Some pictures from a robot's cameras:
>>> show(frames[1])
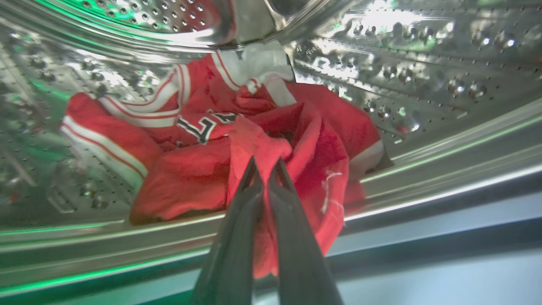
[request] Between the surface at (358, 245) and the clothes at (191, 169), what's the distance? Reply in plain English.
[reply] About 135 millimetres.
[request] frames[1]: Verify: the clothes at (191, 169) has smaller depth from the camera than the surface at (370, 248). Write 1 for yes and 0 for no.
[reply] 0
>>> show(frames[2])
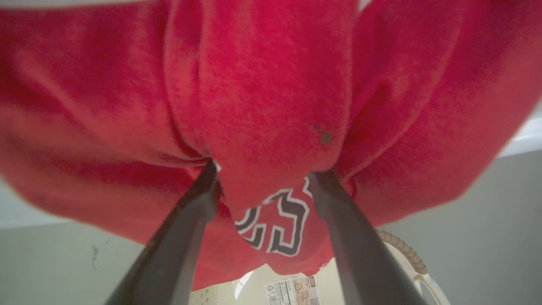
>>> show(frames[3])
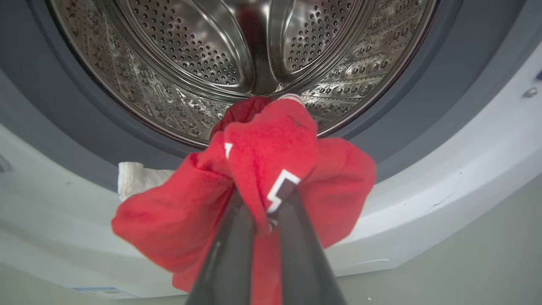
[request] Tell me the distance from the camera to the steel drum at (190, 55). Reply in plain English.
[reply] Depth: 486 millimetres.
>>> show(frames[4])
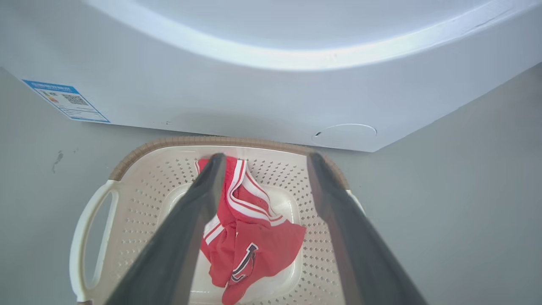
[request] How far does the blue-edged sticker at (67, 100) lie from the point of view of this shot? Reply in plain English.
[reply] That's 306 millimetres.
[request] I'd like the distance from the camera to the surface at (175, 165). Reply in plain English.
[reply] Its depth is about 309 millimetres.
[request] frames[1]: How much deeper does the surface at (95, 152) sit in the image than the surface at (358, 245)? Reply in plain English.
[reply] Close to 57 millimetres.
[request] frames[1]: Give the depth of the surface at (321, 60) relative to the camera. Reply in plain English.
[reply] Approximately 310 millimetres.
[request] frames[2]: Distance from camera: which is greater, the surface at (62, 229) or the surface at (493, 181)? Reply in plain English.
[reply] Farther: the surface at (493, 181)
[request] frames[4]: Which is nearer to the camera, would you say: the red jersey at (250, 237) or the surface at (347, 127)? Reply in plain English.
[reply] Going with the red jersey at (250, 237).
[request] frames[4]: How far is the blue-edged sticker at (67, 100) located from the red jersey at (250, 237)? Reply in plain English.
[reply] The distance is about 338 millimetres.
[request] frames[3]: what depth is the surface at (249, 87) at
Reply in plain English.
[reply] The surface at (249, 87) sits about 551 millimetres away.
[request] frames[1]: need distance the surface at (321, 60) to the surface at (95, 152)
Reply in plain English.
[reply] 297 millimetres or so.
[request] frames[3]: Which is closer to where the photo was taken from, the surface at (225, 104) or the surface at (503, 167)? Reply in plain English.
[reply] The closer one is the surface at (503, 167).
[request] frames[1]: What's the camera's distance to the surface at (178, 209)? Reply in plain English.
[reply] Its depth is about 149 millimetres.
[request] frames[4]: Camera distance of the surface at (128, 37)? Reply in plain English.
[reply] Its depth is about 199 millimetres.
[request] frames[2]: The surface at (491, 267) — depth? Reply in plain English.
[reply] The depth is 368 millimetres.
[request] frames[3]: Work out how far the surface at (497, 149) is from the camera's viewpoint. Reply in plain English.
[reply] I'd say 185 millimetres.
